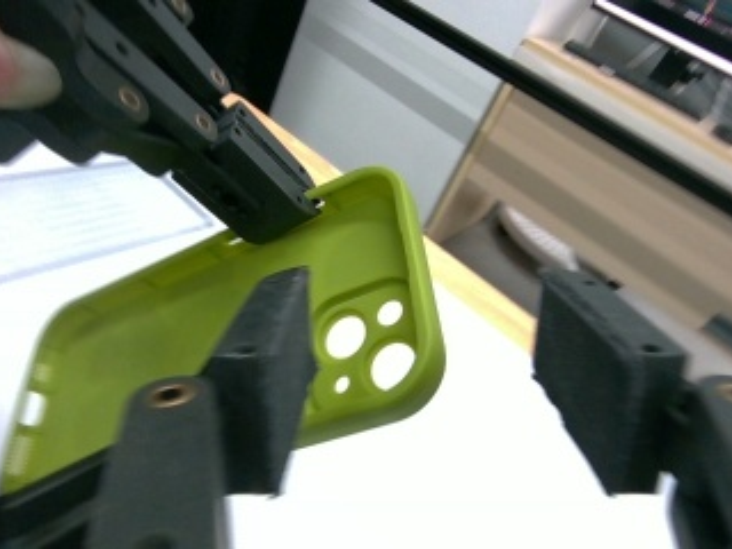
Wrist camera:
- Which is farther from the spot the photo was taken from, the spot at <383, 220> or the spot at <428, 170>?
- the spot at <428, 170>
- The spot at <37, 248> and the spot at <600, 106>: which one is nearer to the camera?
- the spot at <37, 248>
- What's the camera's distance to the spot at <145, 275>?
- 18.3 centimetres
